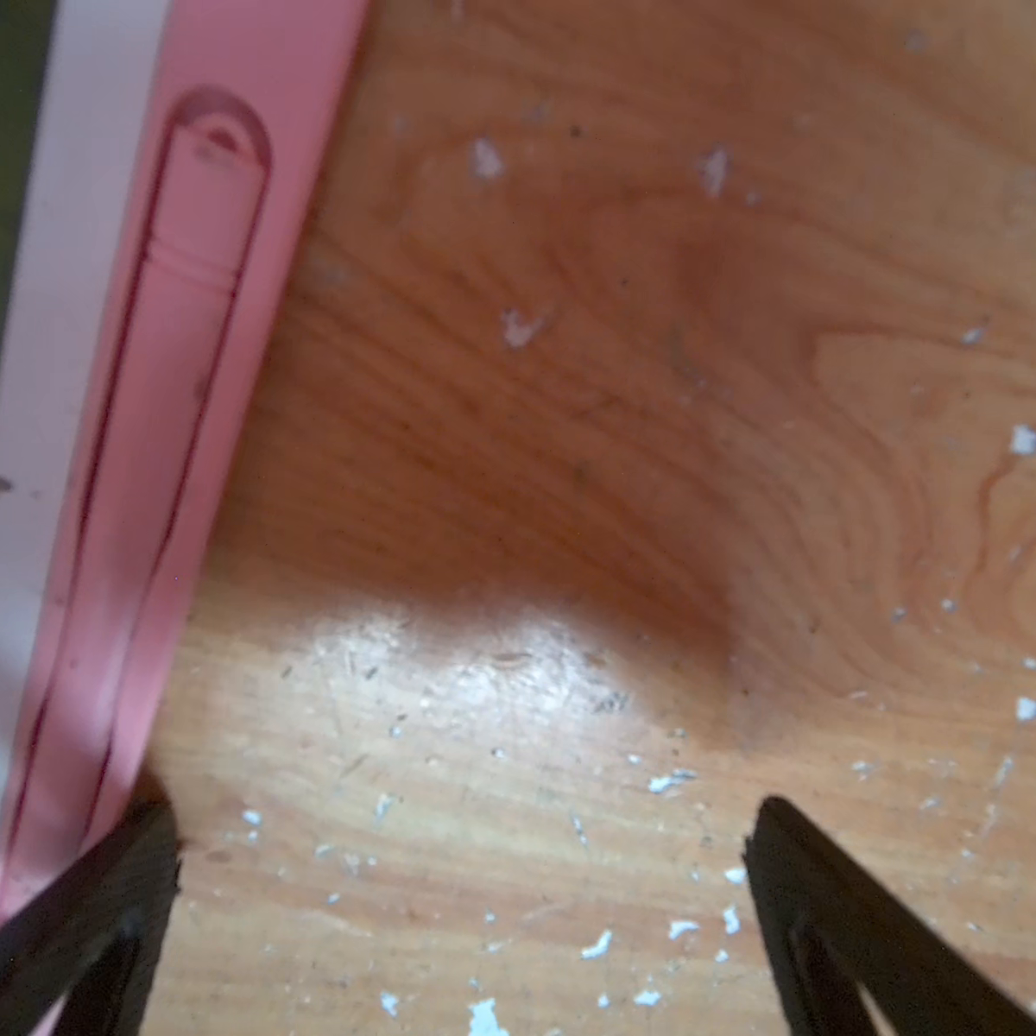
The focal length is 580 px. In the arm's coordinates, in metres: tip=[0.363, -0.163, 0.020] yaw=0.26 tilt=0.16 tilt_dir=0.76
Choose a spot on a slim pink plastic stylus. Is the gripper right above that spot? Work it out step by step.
Slim pink plastic stylus: at (211, 178)
Spot straight below the gripper: (454, 807)
Offset right in the picture ≈ -0.025 m
Offset up in the picture ≈ 0.089 m
Picture right, in the arm's axes = (cos(yaw), sin(yaw)) = (cos(0.26), sin(0.26)) = (0.966, 0.257)
Picture up, in the arm's axes = (-sin(yaw), cos(yaw)) = (-0.257, 0.966)
Move = offset right · picture right + offset up · picture up = -0.025 · (0.966, 0.257) + 0.089 · (-0.257, 0.966) = (-0.047, 0.080) m
New position = tip + move = (0.363, -0.163) + (-0.047, 0.080) = (0.316, -0.083) m
Distance to move = √((-0.047)² + 0.080²) = 0.093 m
Lined up (within 0.02 m)? 0.093 ≥ 0.02, so no
